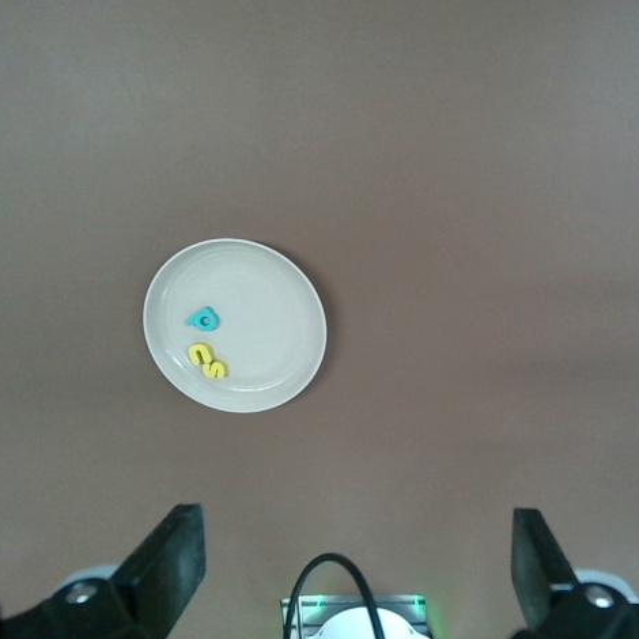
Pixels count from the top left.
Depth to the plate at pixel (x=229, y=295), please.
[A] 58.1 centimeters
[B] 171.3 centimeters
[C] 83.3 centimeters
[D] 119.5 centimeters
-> [A]
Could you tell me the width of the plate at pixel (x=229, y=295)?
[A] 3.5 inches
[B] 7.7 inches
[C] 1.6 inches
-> [B]
